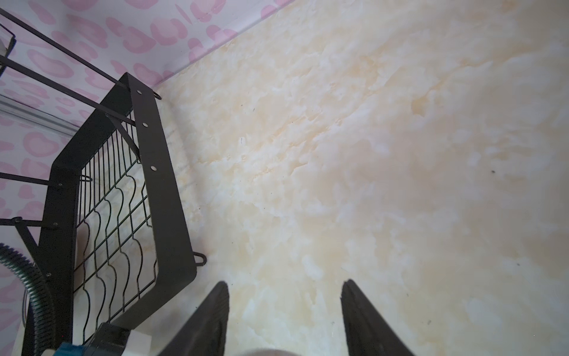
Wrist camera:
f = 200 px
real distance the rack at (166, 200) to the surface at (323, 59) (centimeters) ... 27.6
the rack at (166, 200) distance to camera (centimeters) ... 26.6
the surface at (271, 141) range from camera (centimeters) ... 27.3
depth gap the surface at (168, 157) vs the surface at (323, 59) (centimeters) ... 5.5
